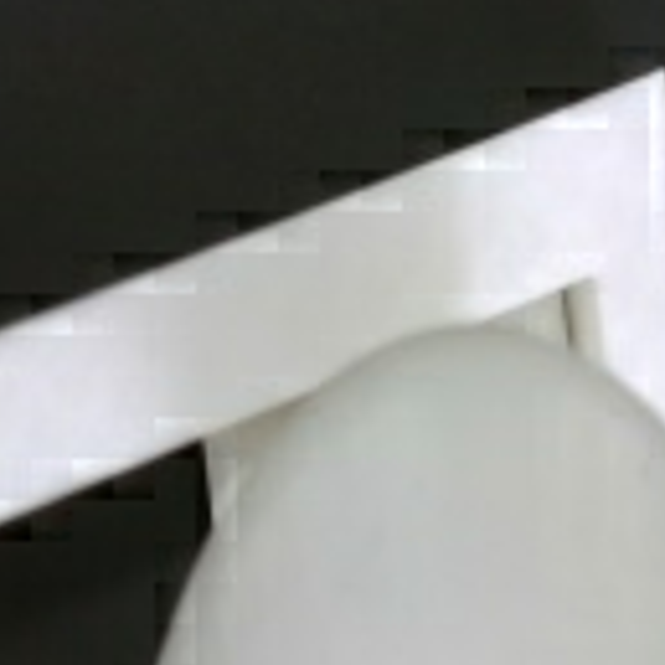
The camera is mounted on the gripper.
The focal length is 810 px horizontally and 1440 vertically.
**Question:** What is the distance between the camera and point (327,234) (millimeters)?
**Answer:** 167

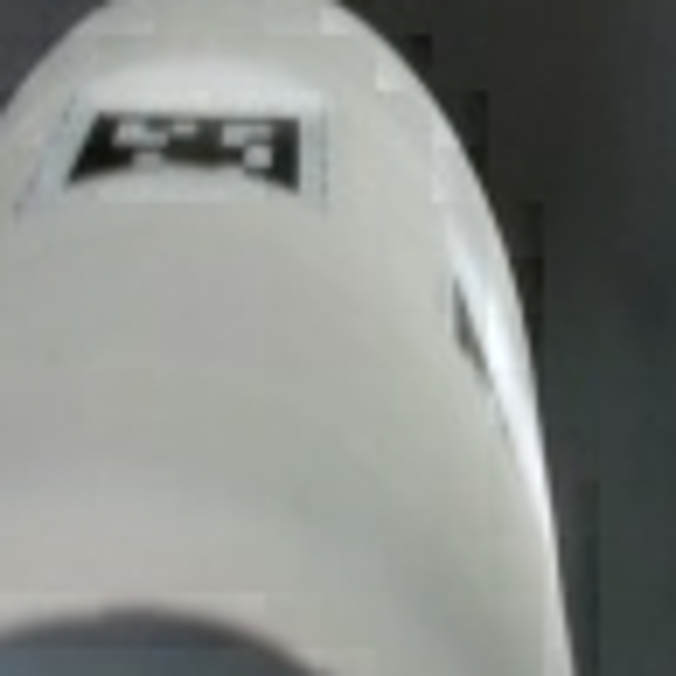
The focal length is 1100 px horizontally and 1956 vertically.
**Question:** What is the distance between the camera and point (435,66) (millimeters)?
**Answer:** 214

